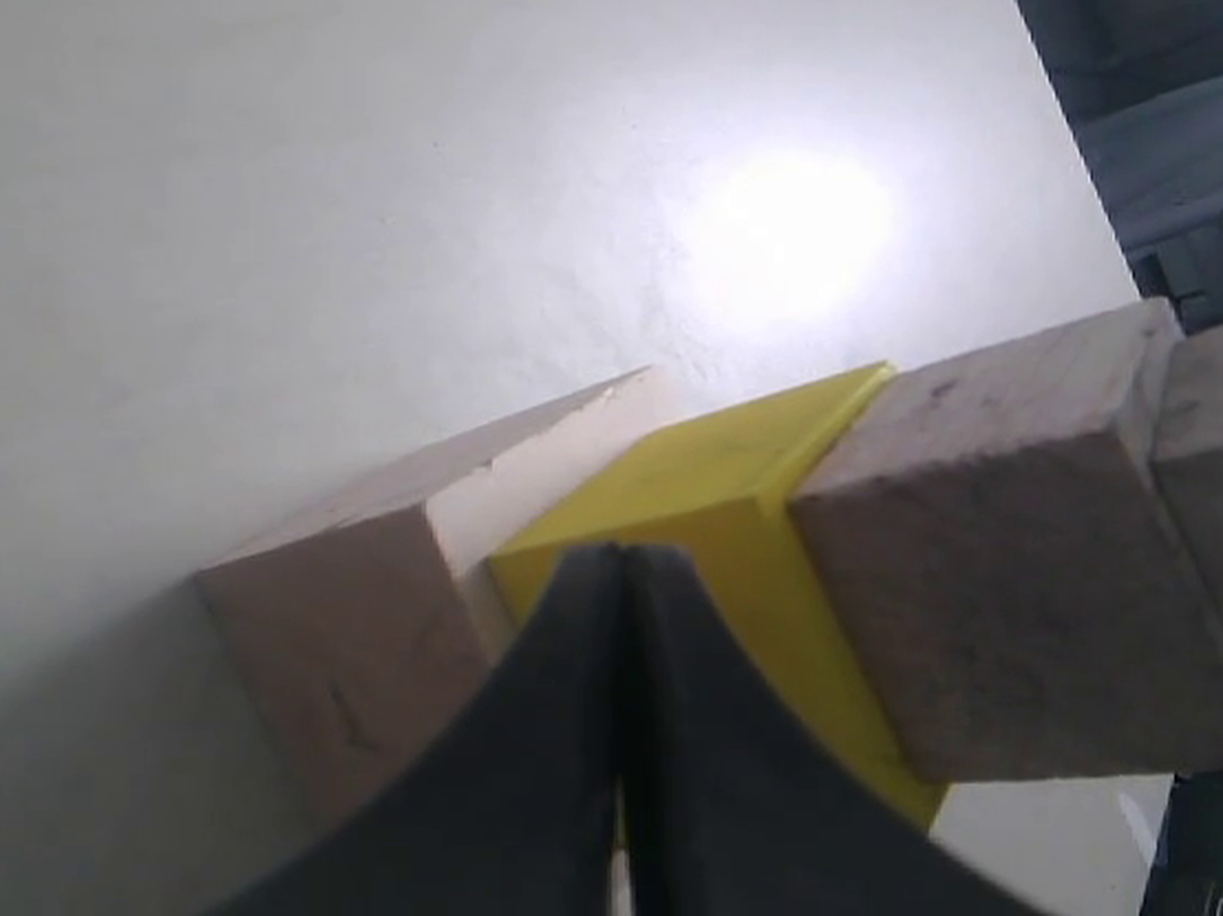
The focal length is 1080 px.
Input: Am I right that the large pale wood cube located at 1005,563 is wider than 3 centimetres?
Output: Yes
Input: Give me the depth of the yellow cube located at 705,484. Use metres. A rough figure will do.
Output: 0.18
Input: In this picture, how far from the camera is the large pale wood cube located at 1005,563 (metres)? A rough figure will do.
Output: 0.15
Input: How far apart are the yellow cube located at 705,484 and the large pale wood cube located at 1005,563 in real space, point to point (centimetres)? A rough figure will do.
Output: 5
